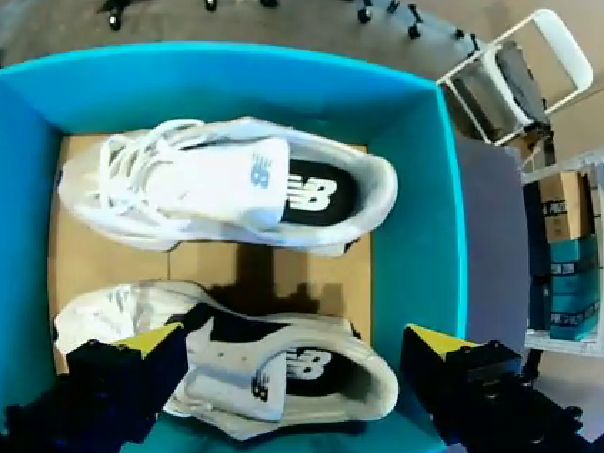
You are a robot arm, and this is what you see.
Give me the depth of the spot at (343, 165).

8.6 inches.

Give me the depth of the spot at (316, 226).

8.3 inches.

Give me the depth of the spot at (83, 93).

7.2 inches.

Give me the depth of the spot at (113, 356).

2.7 inches.

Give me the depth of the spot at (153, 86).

7.7 inches.

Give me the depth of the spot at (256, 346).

7.4 inches.

